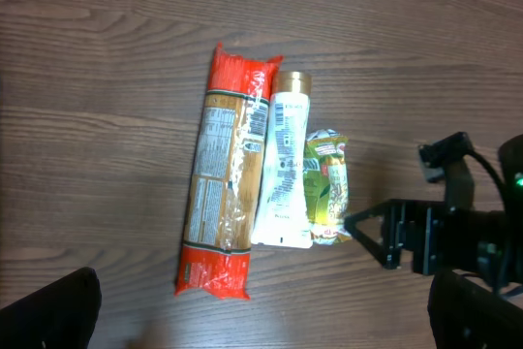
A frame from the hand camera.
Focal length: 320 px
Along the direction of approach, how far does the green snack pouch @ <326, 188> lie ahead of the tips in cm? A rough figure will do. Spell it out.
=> Twenty-six centimetres.
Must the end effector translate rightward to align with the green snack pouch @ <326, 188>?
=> Yep.
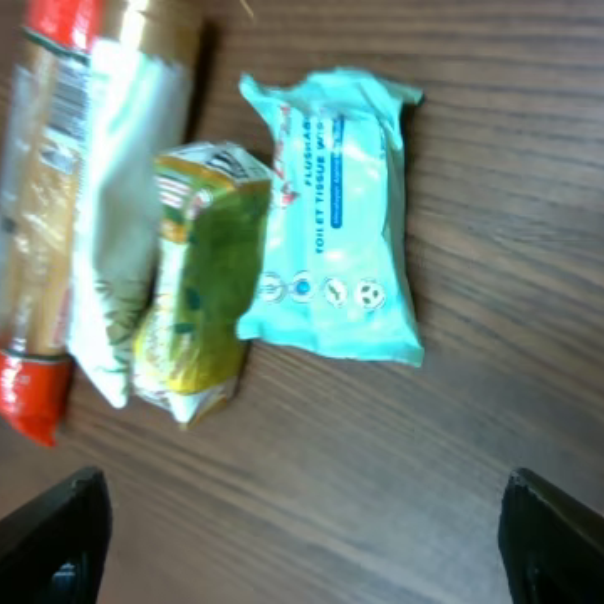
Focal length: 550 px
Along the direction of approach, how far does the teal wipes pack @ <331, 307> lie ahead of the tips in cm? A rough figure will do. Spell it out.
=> Fourteen centimetres.
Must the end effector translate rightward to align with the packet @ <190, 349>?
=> Nope.
